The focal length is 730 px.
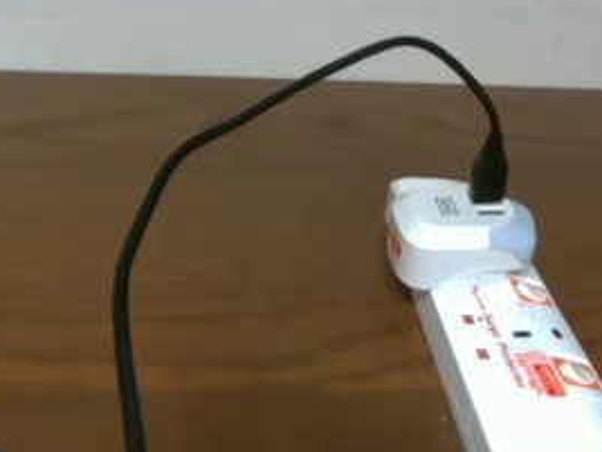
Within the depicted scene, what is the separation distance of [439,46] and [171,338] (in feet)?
1.23

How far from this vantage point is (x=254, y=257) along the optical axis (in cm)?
41.0

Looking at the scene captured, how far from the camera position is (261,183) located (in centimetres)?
47.8

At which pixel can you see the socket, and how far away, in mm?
(531, 369), 303 mm

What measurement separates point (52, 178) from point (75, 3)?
6.80 inches

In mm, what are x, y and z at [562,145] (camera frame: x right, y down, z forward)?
(200, -62, 547)

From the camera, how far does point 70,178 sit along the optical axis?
47.5 centimetres

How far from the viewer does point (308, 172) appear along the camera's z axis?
491mm

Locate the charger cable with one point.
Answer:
(126, 354)

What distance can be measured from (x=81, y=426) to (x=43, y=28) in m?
0.38

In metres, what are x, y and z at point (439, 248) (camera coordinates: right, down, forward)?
(0.065, 0.010, 0.341)

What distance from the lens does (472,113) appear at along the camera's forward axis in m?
0.58

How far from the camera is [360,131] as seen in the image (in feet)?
1.79

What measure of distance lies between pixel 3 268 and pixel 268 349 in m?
0.15

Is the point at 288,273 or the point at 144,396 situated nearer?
the point at 144,396

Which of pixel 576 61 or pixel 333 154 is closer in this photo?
pixel 333 154

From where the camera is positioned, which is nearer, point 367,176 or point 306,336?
point 306,336

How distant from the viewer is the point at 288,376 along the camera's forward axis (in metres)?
0.33

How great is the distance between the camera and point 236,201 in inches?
18.02
